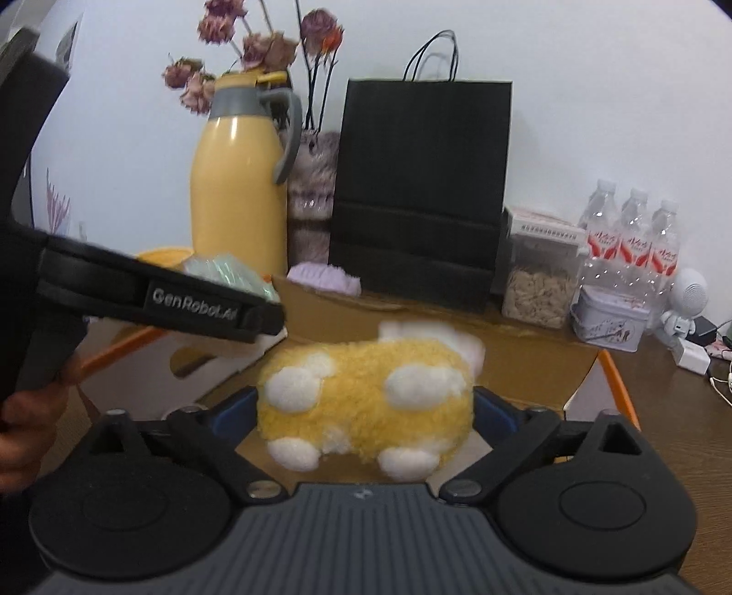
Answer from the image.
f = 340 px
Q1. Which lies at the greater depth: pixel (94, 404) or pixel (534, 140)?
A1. Pixel (534, 140).

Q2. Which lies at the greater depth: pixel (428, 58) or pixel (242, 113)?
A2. Pixel (428, 58).

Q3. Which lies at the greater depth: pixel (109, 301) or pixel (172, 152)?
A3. Pixel (172, 152).

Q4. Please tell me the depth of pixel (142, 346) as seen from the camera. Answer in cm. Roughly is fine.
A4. 21 cm.

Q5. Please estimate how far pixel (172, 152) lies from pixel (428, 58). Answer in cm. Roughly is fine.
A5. 69 cm.

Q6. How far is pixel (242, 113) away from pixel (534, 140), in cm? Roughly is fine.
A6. 44 cm.

